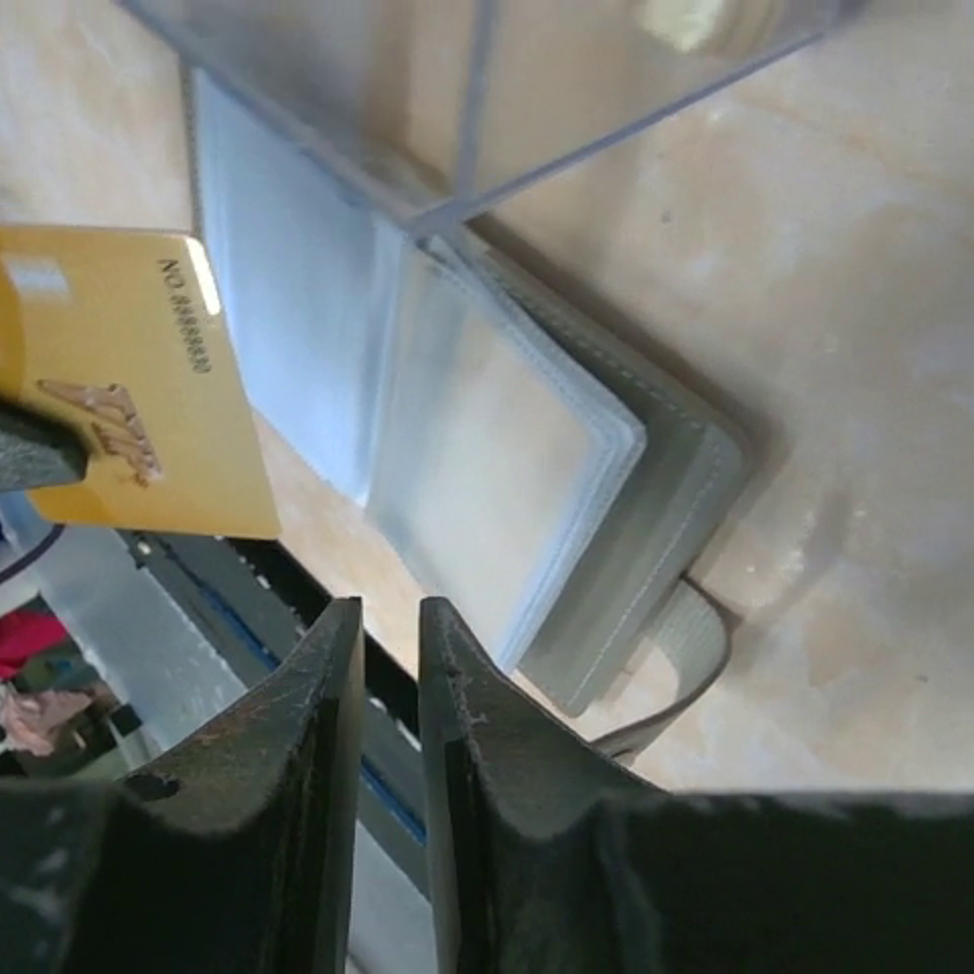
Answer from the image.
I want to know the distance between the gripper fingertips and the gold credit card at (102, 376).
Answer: 6.4 cm
